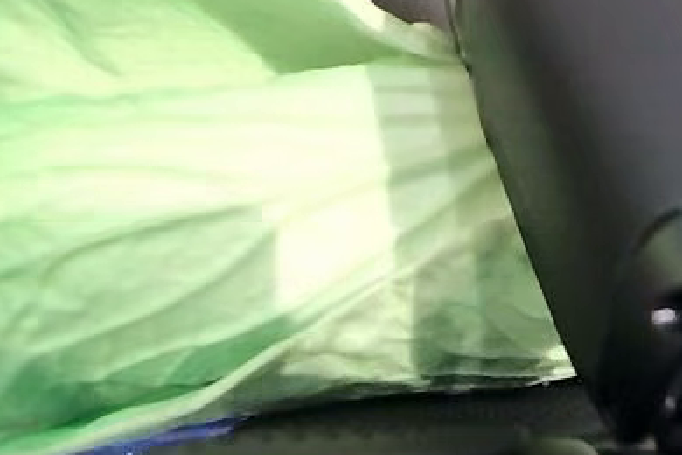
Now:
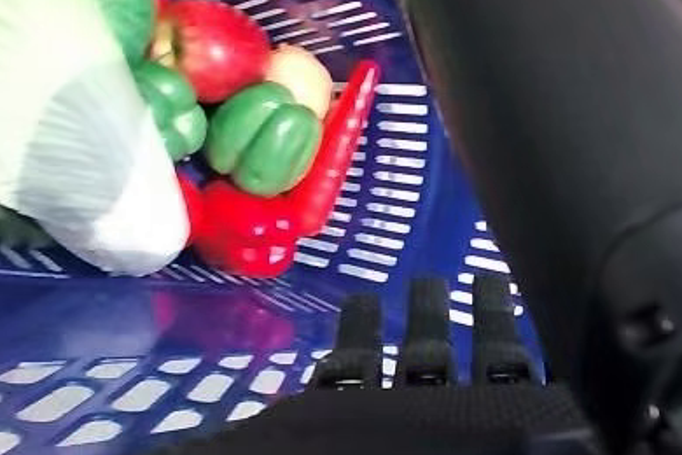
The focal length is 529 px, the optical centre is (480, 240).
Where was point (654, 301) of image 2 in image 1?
on the gripper
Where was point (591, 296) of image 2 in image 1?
on the gripper
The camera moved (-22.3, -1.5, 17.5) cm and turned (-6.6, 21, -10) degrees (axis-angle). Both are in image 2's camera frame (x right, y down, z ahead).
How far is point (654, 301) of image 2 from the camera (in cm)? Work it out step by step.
Match in image 1: it moves with the camera, so can't triangulate
Depth by eye ≈ 4.8 cm
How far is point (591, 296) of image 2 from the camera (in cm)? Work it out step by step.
Match in image 1: it moves with the camera, so can't triangulate
Depth by eye ≈ 5.1 cm
